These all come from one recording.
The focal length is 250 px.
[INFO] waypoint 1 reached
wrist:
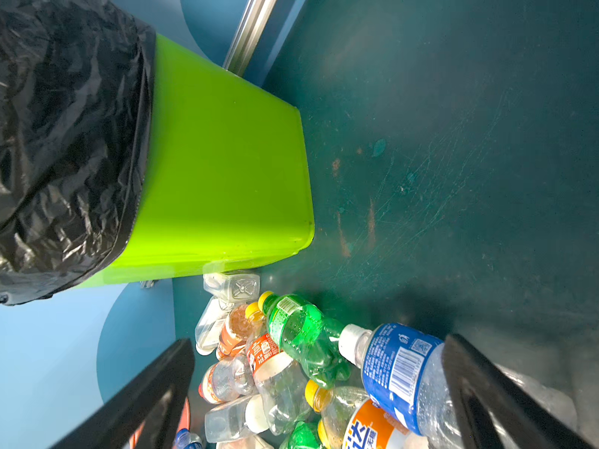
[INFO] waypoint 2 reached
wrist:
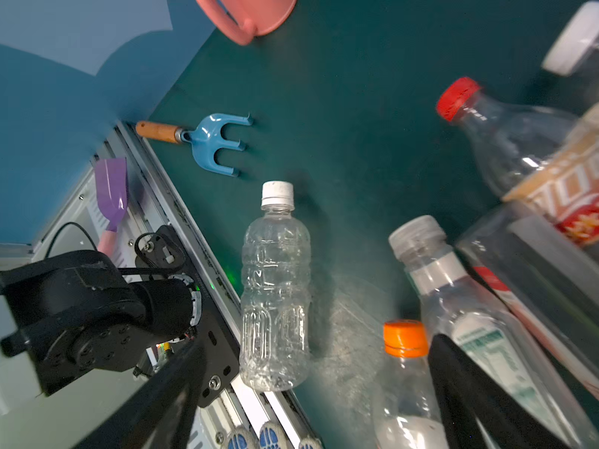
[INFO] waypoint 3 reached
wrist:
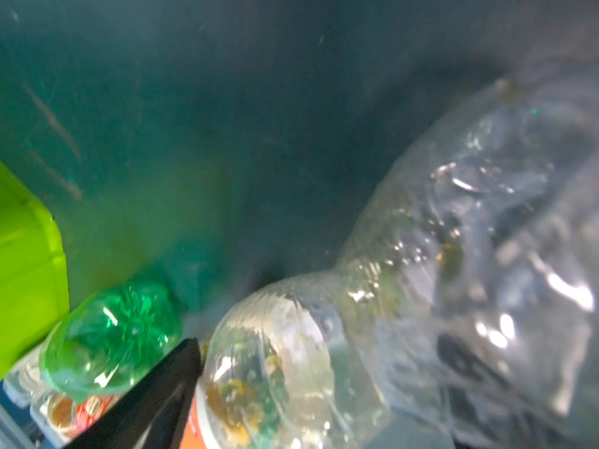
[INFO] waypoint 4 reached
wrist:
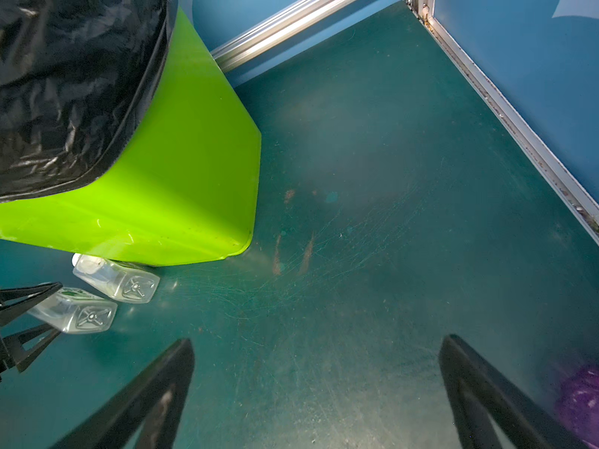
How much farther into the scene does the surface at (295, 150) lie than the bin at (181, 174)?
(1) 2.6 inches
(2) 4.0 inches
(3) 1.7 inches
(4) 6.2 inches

4

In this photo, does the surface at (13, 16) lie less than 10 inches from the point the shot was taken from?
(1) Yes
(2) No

1

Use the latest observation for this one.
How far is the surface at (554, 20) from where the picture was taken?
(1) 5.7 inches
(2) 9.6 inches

2

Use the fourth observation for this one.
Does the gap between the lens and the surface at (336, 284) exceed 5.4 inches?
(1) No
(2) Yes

2

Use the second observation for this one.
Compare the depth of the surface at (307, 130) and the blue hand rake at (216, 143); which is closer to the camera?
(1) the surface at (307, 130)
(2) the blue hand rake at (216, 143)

1

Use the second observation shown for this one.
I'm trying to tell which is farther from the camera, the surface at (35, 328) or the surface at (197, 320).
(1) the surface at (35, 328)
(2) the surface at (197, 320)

2

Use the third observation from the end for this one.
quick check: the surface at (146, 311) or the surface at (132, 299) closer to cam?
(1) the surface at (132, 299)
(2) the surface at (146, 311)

1

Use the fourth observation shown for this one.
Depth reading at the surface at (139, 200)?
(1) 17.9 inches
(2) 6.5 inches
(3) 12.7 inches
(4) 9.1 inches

4

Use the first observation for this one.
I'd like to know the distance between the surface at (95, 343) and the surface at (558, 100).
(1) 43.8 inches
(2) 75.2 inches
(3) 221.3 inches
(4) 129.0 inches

1

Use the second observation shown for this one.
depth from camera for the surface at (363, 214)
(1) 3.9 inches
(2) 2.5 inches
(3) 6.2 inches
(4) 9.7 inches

4

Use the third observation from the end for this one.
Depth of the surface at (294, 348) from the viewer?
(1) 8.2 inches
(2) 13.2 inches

1

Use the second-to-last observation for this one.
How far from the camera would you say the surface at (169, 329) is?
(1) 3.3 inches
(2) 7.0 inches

2

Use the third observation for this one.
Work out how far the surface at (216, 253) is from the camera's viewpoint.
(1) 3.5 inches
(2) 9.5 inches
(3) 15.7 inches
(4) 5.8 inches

4

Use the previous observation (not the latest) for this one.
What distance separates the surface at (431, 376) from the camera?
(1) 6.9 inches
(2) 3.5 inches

2

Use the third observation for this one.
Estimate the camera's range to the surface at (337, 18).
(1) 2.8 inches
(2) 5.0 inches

1

